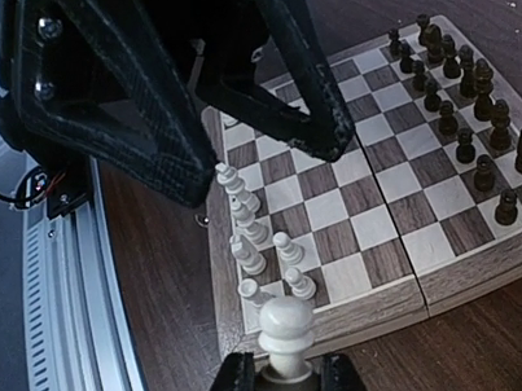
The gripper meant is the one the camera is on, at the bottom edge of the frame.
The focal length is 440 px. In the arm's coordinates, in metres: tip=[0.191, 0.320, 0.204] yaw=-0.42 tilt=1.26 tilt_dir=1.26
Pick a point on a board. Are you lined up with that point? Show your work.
Board: at (377, 209)
Where the gripper would land if it went straight down: (286, 375)
Error right in the picture ~ 0.015 m
Error up in the picture ~ 0.165 m
Picture right, in the arm's axes = (cos(yaw), sin(yaw)) = (cos(-0.42), sin(-0.42)) = (0.913, -0.408)
Picture up, in the arm's axes = (-sin(yaw), cos(yaw)) = (0.408, 0.913)
Move = error right * picture right + error up * picture up = 0.015 * (0.913, -0.408) + 0.165 * (0.408, 0.913) = (0.081, 0.145) m
New position = tip + move = (0.191, 0.320) + (0.081, 0.145) = (0.272, 0.465) m
Length of the move = sqrt(0.081**2 + 0.145**2) = 0.166 m
Lined up (within 0.02 m)? 0.166 >= 0.02, so no
